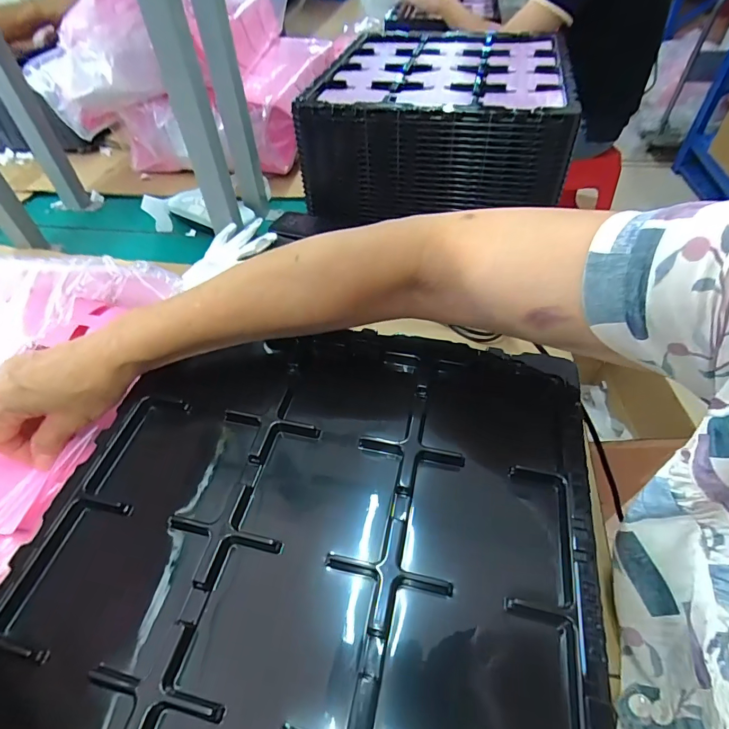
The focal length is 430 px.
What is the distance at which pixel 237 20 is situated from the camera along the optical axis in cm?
70.7

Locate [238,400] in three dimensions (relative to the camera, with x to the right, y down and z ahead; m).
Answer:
(-0.114, 0.033, 0.387)

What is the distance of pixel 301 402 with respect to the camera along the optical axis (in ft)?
1.336

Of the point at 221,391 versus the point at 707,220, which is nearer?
the point at 707,220

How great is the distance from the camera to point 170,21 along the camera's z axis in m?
0.412

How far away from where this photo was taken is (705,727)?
0.729 ft

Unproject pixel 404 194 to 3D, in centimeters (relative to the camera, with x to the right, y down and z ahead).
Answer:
(5.2, -22.2, 55.8)

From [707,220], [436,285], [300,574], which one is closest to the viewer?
[707,220]

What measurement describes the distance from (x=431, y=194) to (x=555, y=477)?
399 millimetres

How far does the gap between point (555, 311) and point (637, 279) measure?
4.3 cm

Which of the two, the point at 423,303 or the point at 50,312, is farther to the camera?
the point at 50,312

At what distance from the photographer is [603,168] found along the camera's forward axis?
1226 mm

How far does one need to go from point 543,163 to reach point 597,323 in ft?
1.068

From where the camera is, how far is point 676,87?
170.0 centimetres

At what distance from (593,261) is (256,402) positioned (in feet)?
0.944

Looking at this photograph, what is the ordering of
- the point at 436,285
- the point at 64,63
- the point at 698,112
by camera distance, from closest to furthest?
the point at 436,285, the point at 64,63, the point at 698,112

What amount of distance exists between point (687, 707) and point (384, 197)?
546 millimetres

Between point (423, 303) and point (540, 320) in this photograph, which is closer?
point (540, 320)

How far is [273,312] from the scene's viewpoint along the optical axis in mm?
300

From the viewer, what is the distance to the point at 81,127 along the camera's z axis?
0.712m

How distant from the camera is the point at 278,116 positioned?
2.204 ft

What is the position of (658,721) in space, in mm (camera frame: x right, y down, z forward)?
(171, 207, 248)

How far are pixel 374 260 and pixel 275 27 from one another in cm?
84.4
